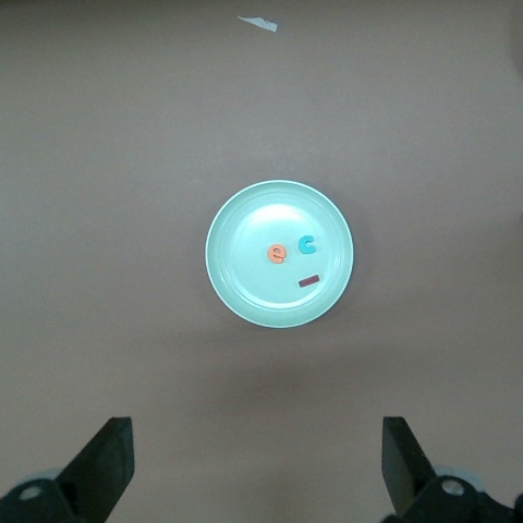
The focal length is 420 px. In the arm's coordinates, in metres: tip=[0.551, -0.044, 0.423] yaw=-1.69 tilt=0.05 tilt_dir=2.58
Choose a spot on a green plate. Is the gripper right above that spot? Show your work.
Green plate: pixel (228, 271)
Where the gripper would land: (284, 271)
Error right in the picture ≈ -0.077 m
Error up in the picture ≈ 0.002 m
Picture right, in the arm's axes = (cos(yaw), sin(yaw)) = (cos(-1.69), sin(-1.69)) = (-0.119, -0.993)
Picture up, in the arm's axes = (-sin(yaw), cos(yaw)) = (0.993, -0.119)
Move = error right · picture right + error up · picture up = -0.077 · (-0.119, -0.993) + 0.002 · (0.993, -0.119) = (0.011, 0.076) m
Target = tip + move = (0.551, -0.044) + (0.011, 0.076) = (0.562, 0.032) m
Length of the move = √(0.011² + 0.076²) = 0.077 m
Lined up (within 0.02 m)? 0.077 ≥ 0.02, so no
